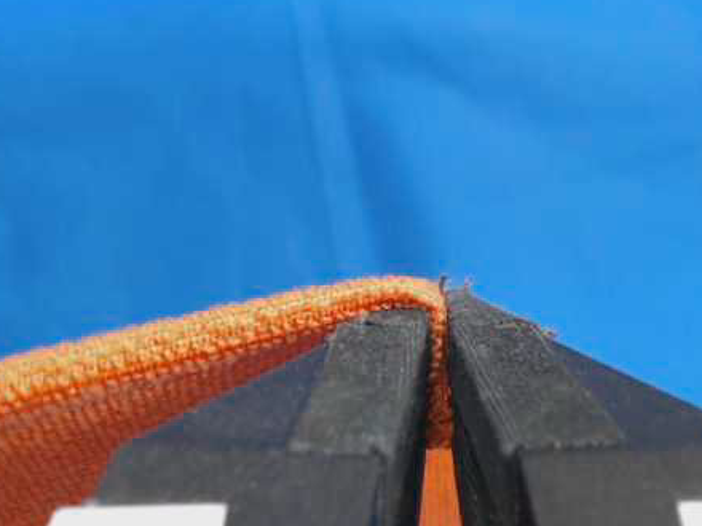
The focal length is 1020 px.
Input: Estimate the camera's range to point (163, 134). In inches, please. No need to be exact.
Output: 14 inches
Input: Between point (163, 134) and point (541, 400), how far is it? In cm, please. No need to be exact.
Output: 27 centimeters
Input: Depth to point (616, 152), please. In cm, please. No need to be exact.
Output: 33 centimeters
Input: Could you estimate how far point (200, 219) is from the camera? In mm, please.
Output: 330 millimeters
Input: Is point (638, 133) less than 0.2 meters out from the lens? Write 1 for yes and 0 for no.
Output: 0
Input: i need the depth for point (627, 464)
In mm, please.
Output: 76 millimeters
